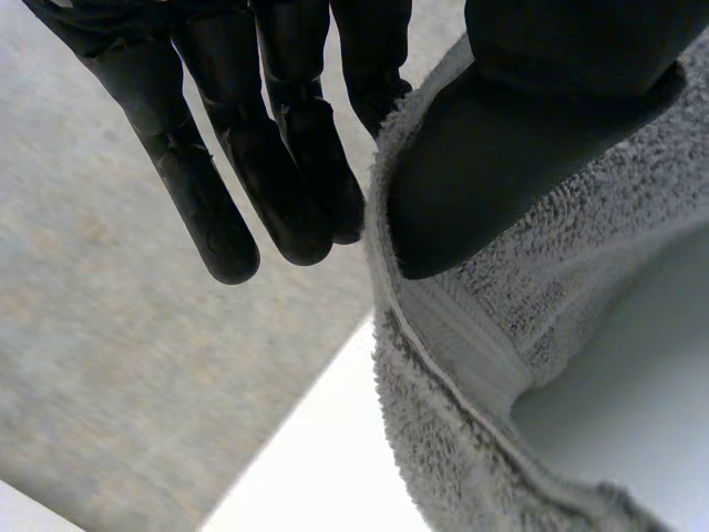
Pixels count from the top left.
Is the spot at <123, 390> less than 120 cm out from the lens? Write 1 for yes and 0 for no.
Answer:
1
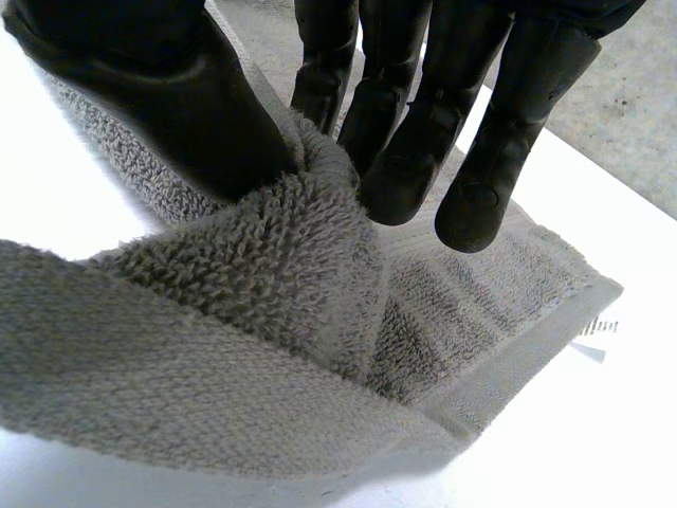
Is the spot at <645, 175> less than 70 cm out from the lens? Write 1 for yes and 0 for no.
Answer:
1
